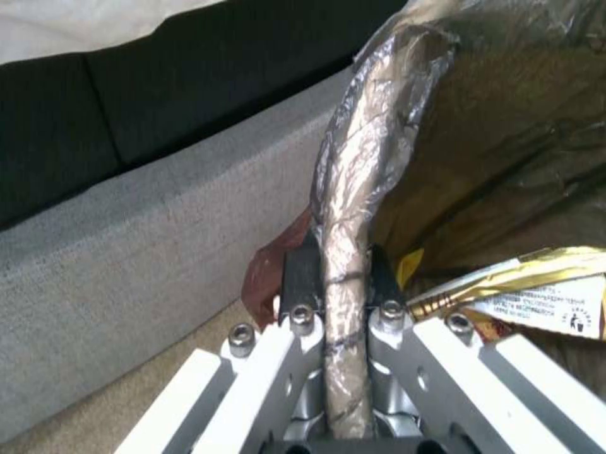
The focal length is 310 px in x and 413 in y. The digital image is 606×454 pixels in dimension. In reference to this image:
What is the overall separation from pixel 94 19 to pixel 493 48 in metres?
0.20

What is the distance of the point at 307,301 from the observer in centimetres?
10.6

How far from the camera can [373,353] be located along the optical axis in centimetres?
9.9

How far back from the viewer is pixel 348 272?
101 mm

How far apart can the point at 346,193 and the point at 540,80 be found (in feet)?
0.35

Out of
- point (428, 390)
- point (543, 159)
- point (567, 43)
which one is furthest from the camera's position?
point (543, 159)

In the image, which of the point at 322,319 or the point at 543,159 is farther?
the point at 543,159

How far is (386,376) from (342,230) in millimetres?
38

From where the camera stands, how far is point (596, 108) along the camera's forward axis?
15.1 centimetres

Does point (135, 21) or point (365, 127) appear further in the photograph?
point (135, 21)

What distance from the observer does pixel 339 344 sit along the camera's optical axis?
98 mm

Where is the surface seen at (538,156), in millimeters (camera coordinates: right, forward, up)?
(137, 176, 32)

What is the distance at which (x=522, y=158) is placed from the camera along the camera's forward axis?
17.7 cm

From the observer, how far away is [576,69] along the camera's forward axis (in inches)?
5.28

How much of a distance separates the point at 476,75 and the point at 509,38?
0.050ft

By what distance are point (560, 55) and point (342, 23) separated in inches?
11.55

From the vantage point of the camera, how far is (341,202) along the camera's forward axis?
10.6cm

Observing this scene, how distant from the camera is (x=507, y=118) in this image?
0.16 m

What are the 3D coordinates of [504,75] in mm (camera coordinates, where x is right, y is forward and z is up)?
(90, 134, 51)

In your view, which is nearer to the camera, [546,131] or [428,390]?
[428,390]

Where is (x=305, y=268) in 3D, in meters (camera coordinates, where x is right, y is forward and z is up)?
(0.001, 0.118, -0.011)

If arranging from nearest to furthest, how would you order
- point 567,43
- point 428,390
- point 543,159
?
point 428,390 < point 567,43 < point 543,159
